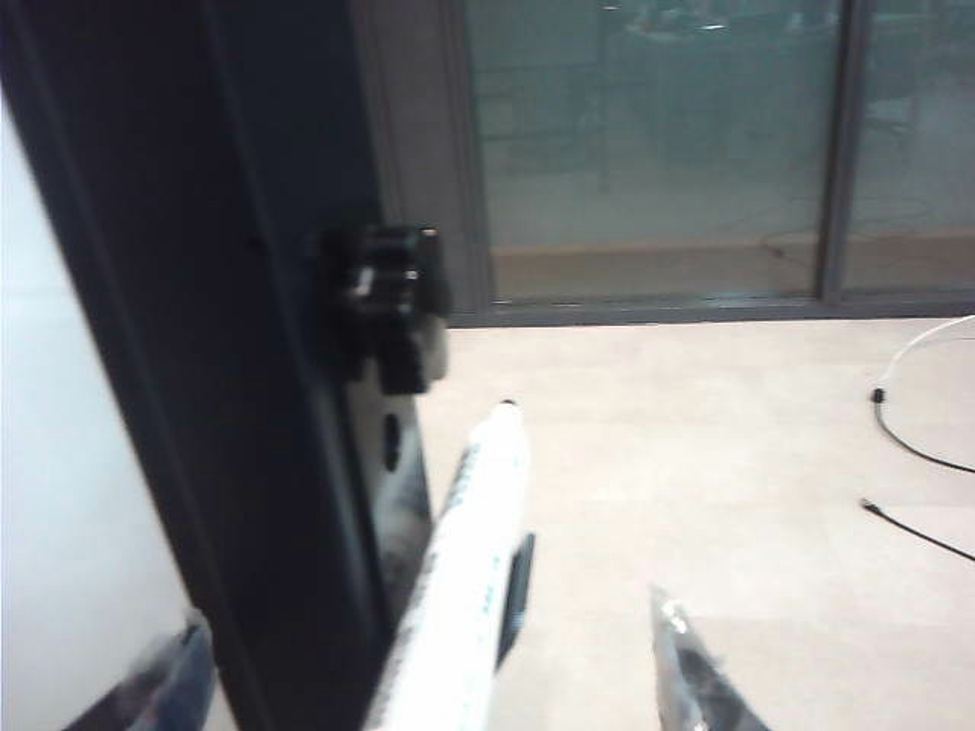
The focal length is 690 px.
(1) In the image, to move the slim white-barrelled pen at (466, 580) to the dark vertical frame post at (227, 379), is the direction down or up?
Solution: Up
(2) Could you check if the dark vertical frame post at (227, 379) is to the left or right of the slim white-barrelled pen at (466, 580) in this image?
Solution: Left
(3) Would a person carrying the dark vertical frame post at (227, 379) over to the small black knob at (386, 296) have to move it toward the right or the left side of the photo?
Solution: Right
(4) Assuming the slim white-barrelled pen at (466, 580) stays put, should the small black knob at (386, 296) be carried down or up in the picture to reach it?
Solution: Down
